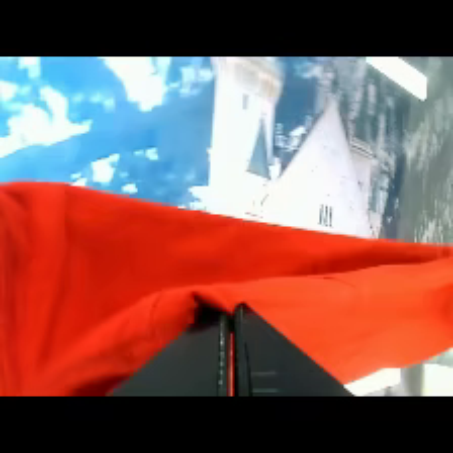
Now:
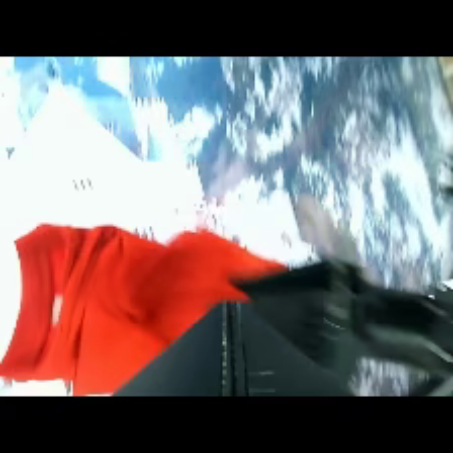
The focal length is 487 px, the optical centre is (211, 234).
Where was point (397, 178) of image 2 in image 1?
out of view
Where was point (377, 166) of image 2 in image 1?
out of view
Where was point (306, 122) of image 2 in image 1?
out of view
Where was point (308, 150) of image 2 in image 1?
out of view
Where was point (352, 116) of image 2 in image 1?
out of view
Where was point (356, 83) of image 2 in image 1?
out of view
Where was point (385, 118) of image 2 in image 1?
out of view
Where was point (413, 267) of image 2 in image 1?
out of view
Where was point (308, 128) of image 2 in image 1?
out of view
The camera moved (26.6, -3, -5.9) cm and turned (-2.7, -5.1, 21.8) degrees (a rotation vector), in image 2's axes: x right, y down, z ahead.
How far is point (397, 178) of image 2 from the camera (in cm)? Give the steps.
In image 1: out of view, so can't triangulate
Estimated depth ≈ 84.5 cm
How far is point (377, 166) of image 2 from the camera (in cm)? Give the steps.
In image 1: out of view, so can't triangulate
Estimated depth ≈ 81.5 cm
